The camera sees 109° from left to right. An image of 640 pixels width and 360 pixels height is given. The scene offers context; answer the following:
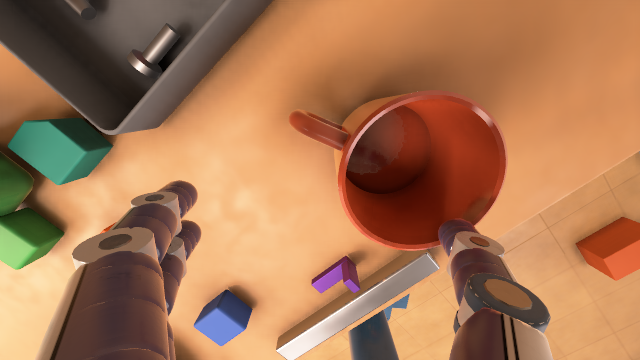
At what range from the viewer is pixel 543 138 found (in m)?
0.198

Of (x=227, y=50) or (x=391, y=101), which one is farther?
(x=227, y=50)

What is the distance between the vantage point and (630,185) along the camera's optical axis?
1.183 metres

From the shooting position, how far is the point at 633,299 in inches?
55.76

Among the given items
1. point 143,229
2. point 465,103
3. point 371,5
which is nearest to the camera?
point 143,229

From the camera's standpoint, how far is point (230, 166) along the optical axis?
208 mm

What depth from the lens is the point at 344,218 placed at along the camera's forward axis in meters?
0.224

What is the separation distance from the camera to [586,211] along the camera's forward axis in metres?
1.231

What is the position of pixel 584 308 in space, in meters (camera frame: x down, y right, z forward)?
(0.802, 1.651, 1.441)

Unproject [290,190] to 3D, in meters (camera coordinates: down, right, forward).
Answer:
(0.010, -0.027, 0.215)

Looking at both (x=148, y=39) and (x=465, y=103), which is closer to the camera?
(x=465, y=103)

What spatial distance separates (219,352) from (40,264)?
0.214 metres

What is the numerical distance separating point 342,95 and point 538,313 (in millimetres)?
169

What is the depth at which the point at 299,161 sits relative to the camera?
206mm

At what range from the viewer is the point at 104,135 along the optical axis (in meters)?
0.200

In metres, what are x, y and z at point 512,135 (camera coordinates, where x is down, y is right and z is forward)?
(-0.038, 0.165, 0.198)

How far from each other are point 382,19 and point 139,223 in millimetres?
195

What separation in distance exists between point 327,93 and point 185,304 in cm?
27.2

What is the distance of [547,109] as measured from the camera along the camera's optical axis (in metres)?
0.191

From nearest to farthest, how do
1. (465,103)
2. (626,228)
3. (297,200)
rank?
(465,103) → (297,200) → (626,228)

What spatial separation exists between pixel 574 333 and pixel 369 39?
2.376m

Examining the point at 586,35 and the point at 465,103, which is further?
the point at 586,35

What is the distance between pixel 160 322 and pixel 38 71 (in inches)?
7.60
